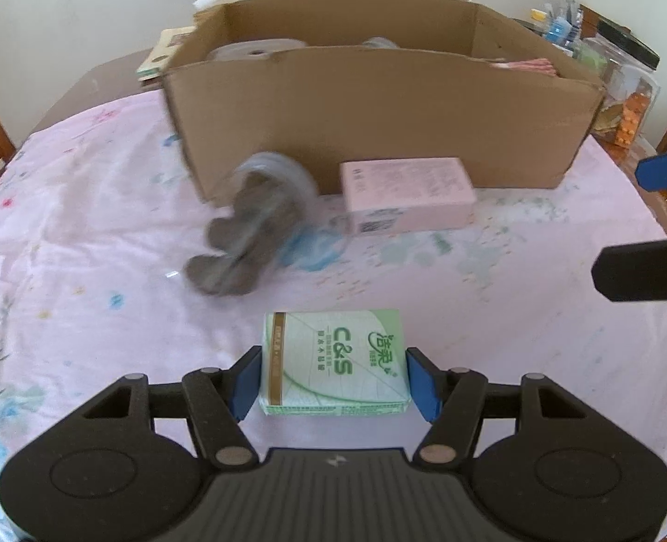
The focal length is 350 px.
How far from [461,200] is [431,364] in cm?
11.5

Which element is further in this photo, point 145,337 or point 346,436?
point 145,337

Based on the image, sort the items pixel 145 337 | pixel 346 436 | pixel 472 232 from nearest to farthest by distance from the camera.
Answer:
pixel 346 436 → pixel 145 337 → pixel 472 232

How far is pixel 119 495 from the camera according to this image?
0.138 ft

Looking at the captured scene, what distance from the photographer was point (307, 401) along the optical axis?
0.129 metres

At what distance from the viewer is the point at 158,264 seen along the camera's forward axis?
0.670 ft

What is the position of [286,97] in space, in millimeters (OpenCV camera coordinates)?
(-25, -93, 168)

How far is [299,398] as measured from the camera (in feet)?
0.424

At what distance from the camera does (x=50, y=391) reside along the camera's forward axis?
149mm

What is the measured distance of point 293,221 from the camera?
0.625 ft

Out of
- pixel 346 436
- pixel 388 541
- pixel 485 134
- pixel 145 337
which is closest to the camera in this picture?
pixel 388 541

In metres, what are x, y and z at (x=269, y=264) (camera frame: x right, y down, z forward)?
(-0.038, -0.004, 0.203)

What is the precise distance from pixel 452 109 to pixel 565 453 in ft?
0.613

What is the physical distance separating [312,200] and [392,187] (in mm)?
48

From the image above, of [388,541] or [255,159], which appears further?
[255,159]

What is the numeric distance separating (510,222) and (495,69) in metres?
0.111

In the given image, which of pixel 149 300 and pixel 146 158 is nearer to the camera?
pixel 149 300

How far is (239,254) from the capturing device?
164 millimetres

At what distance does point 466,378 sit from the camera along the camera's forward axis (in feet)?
0.308

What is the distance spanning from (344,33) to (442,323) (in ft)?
1.053

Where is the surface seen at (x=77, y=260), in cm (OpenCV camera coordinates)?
(-19.0, -0.8, 20.5)

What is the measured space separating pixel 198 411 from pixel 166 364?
0.355 feet

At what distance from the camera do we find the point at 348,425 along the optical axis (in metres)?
0.150
